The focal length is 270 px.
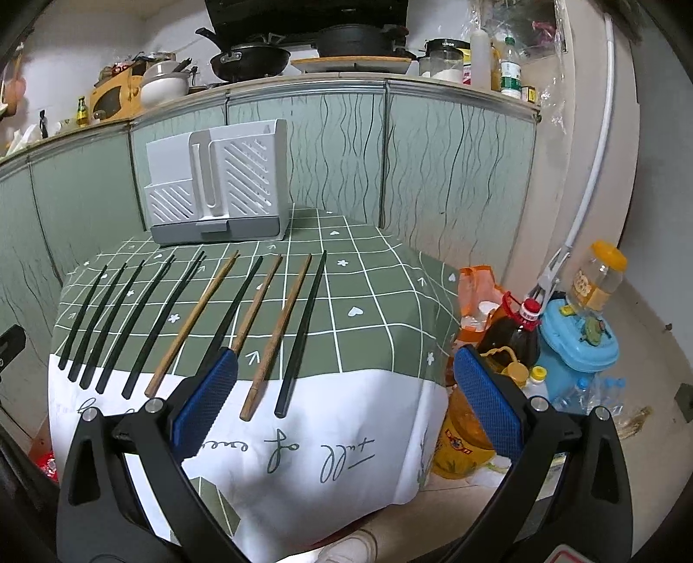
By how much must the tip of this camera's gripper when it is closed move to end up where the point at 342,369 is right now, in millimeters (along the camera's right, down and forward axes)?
(-2, 38, 76)

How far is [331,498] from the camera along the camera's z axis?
0.134m

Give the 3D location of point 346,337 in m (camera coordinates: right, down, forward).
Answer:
(0.002, 0.054, 0.237)

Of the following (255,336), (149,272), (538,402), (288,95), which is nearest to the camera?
(538,402)

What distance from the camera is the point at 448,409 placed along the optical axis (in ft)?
1.327

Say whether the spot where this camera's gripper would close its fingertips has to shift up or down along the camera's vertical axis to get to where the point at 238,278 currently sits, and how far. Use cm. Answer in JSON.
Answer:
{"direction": "up", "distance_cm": 3.4}

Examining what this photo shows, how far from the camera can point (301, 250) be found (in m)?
0.376

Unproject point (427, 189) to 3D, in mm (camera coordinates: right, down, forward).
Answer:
(225, -236, 665)

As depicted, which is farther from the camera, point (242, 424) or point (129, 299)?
point (129, 299)

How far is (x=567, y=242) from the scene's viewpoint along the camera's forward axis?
493 millimetres

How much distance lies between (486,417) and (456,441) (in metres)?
0.410

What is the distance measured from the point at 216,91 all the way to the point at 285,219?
550 mm

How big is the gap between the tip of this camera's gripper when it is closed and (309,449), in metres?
0.080

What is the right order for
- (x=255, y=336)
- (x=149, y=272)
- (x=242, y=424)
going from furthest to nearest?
(x=149, y=272)
(x=255, y=336)
(x=242, y=424)

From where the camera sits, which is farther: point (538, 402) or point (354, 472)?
point (354, 472)

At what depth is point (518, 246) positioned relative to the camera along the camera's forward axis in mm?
697

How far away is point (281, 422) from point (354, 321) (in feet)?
0.394

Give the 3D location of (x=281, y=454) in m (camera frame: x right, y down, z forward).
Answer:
(-0.039, 0.112, 0.138)

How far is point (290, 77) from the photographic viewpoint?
1.817ft

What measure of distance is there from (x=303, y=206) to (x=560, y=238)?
647 mm

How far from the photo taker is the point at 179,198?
349 mm

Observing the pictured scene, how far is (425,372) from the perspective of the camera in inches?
9.93

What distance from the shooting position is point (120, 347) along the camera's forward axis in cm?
19.6

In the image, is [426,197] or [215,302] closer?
[215,302]

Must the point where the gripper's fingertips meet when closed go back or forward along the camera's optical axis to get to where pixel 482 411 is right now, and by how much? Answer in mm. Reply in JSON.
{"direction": "back", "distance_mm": 50}

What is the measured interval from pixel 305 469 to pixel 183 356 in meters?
0.147

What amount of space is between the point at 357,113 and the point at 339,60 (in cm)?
29.0
